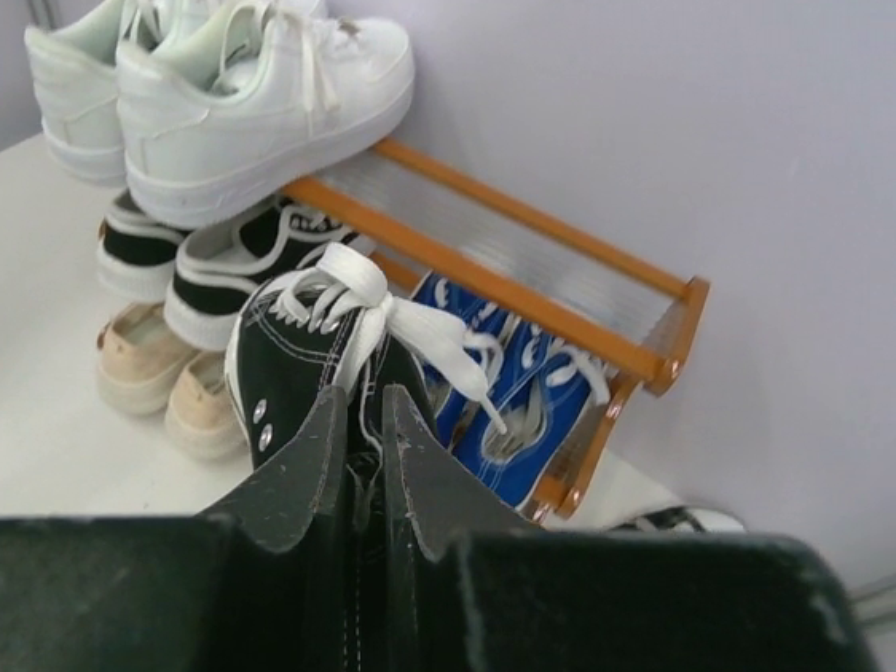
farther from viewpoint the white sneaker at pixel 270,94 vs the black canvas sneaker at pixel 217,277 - The black canvas sneaker
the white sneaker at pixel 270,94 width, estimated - 12.1cm
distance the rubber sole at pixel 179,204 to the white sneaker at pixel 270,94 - 9.3cm
